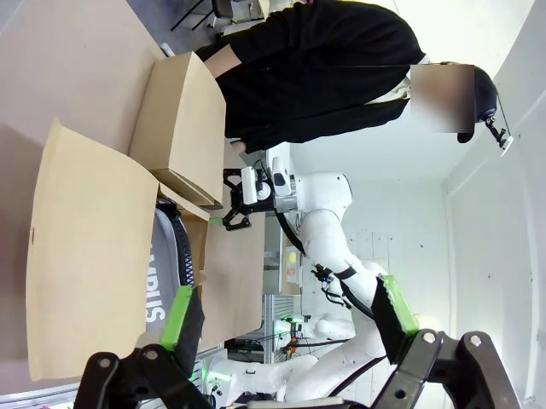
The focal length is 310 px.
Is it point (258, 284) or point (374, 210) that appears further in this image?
point (374, 210)

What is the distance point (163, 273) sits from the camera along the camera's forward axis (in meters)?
0.44

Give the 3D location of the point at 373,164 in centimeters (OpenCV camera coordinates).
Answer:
(114.1, -51.1, 337.2)

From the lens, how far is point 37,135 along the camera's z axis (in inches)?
11.32

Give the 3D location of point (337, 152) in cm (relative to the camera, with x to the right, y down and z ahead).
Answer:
(69.2, -61.0, 323.4)

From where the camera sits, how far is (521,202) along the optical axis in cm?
202.5

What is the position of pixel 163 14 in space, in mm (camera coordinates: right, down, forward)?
(-720, -1283, 1666)

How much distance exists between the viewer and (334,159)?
132.86 inches

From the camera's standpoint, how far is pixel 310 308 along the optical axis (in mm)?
3251

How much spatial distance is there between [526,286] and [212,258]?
8.465 feet

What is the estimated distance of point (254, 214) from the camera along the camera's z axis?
117.0 cm

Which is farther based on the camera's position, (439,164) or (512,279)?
(439,164)

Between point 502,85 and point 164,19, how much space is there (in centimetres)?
281.2

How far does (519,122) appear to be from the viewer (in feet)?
6.42

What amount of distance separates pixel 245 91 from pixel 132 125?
45.4cm

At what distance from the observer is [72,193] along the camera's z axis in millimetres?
257

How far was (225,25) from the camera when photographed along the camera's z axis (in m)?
2.19

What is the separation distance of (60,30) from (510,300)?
3202 mm

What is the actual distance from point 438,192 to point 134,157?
12.438ft

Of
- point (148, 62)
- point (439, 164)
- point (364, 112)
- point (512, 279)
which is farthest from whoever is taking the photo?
point (439, 164)

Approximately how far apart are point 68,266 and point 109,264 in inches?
2.43

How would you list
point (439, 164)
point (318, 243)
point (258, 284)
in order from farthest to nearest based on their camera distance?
point (439, 164), point (258, 284), point (318, 243)
